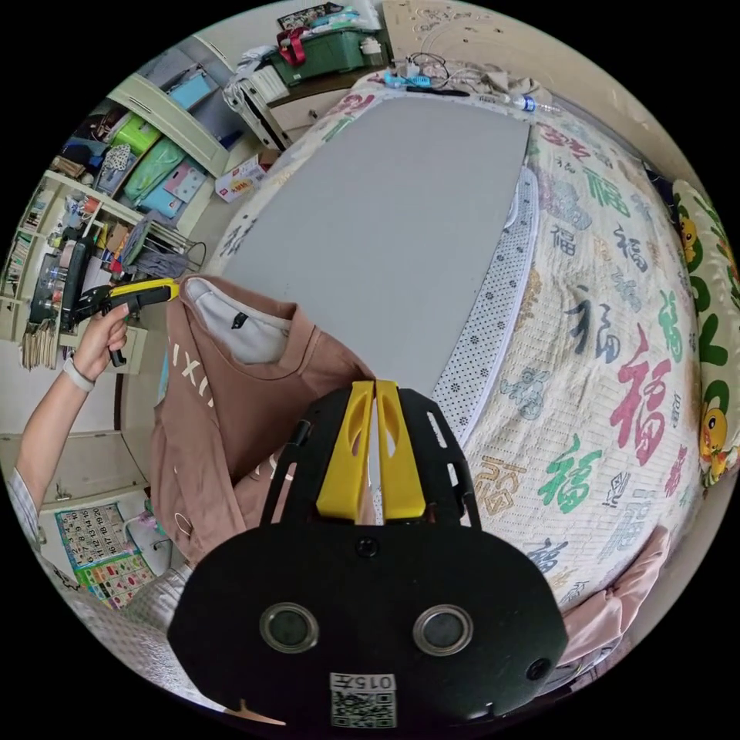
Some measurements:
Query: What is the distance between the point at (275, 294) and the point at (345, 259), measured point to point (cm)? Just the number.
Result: 11.8
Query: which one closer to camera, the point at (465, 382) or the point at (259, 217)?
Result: point at (465, 382)
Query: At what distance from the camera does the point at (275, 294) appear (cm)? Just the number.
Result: 29.4
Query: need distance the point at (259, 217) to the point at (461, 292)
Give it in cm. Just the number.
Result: 40.6
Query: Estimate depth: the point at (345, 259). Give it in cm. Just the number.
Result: 27.4
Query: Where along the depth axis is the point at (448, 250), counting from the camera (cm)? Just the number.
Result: 24.6
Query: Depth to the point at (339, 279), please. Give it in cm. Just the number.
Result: 27.4
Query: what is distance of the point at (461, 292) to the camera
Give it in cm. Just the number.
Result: 24.1
